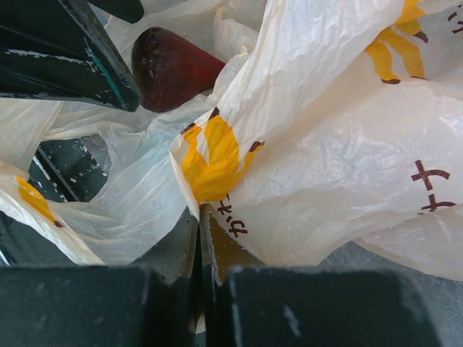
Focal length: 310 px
Find the distance between the plastic bag seen at (347, 148) and the camera. Roughly is fine. 127 millimetres
Confirm or deny: the dark reddish lumpy fruit seen at (177, 70) is wider than 23 millimetres. Yes
Depth estimate for the dark reddish lumpy fruit seen at (177, 70), please. Roughly is fine. 182 millimetres
